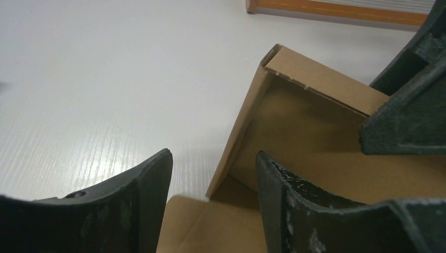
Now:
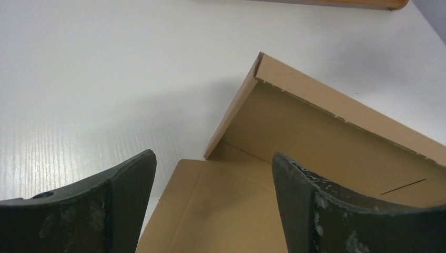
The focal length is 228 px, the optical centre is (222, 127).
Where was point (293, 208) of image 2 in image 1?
on the gripper
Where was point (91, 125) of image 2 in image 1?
[110, 121]
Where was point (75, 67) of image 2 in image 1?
[117, 67]
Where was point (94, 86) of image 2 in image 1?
[127, 86]
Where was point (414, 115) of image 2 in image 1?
out of view
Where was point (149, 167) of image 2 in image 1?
on the gripper
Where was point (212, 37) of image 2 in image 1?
[260, 55]
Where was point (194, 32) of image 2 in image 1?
[241, 48]
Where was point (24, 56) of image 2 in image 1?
[80, 53]
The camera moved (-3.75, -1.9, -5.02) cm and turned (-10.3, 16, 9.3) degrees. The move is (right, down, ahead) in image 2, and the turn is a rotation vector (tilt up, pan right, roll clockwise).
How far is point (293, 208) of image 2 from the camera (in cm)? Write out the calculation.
Same point in image 1: it moves with the camera, so can't triangulate
Depth ≈ 10.3 cm
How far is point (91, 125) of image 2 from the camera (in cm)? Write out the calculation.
Same point in image 1: (110, 121)
Lens distortion: small
Without the rotation = (110, 121) rotated by (10.3, -16, -9.3) degrees = (10, 102)
Shift in x = 10 − 91 = -81 px
Pixels from centre = 10 − 222 = -212 px
Depth = (focal length × move right − pixels from centre × move ahead) ÷ shift = (228 × (-3.75) − (-212) × (-5.02)) ÷ (-81) = (-855 − 1064.24) ÷ (-81) = -1919.24 ÷ (-81) = 23.7 cm
